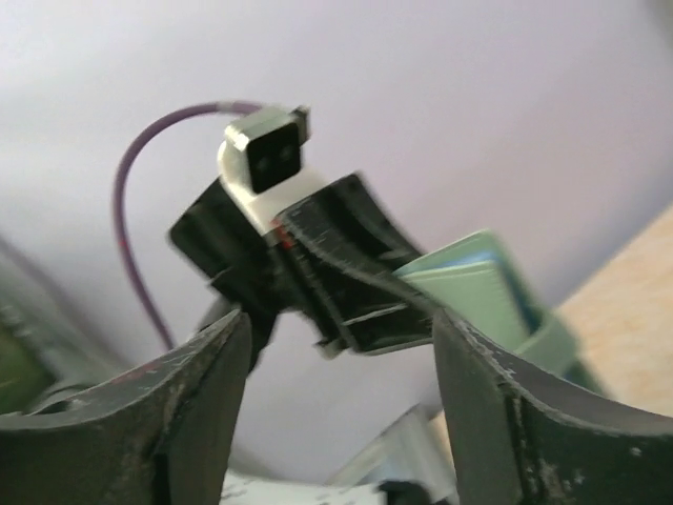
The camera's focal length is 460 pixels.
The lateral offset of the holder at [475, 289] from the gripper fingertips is 59 mm right.
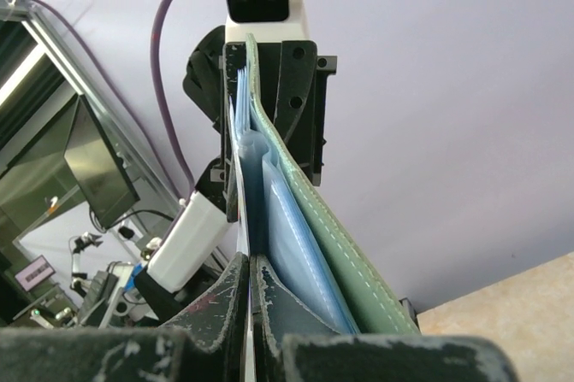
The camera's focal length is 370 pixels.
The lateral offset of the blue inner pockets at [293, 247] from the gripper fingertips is 14 mm right.
